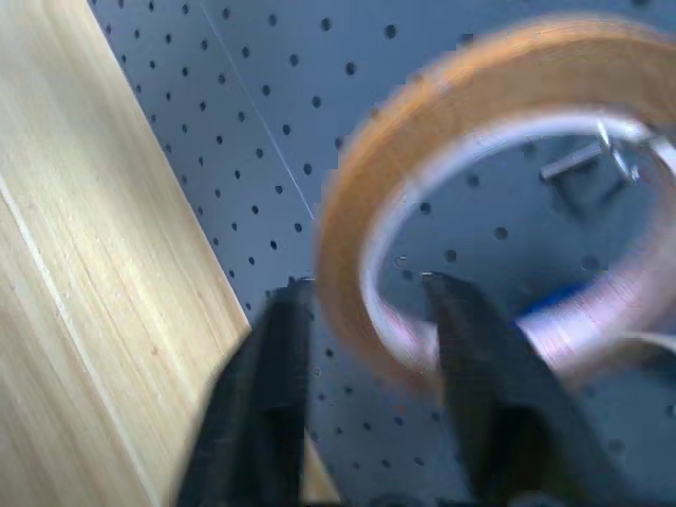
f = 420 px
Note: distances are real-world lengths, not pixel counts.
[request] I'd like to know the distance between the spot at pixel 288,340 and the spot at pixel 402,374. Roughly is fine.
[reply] It's about 0.05 m.
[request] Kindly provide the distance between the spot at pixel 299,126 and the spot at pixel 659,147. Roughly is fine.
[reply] ~0.17 m
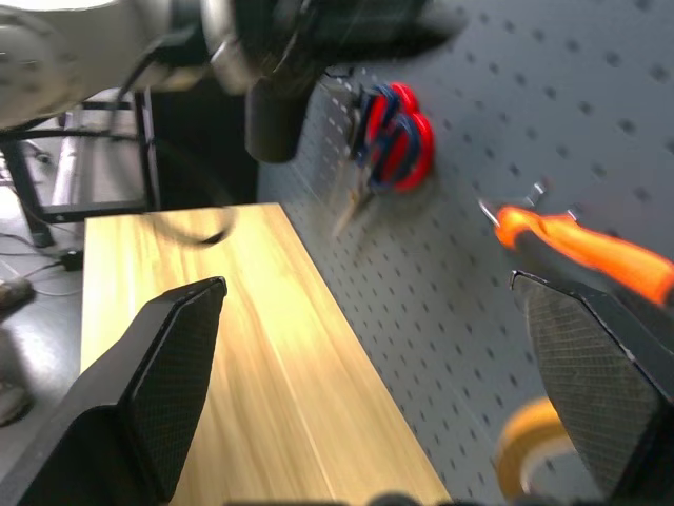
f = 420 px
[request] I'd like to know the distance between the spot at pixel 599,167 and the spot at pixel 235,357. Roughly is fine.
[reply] It's about 0.36 m.
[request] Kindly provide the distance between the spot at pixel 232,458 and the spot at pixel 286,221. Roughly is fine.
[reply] ~0.36 m
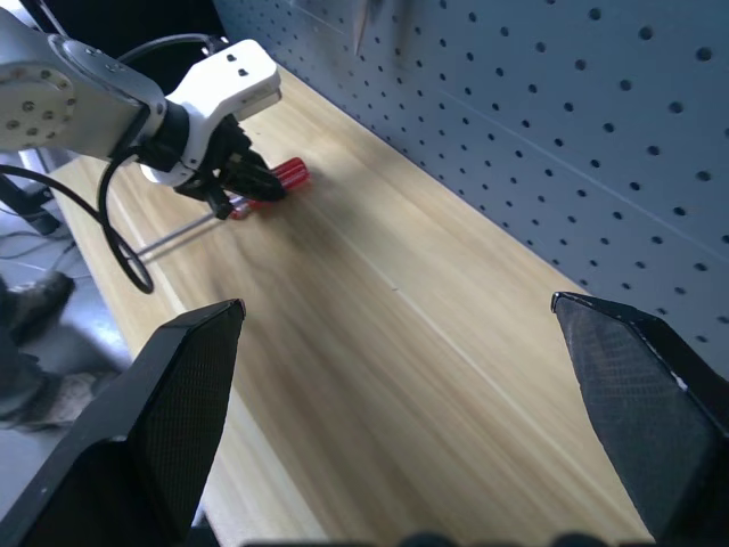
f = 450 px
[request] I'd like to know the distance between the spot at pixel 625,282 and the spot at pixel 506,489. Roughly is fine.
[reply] It's about 0.15 m.
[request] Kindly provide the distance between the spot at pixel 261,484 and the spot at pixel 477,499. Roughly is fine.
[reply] ~0.13 m
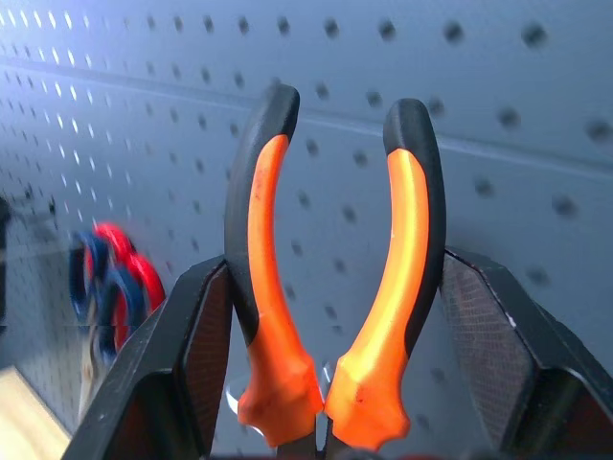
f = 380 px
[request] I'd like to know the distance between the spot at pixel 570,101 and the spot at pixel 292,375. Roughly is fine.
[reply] It's about 0.11 m.
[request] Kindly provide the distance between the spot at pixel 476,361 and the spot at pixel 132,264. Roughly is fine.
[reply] ~0.23 m
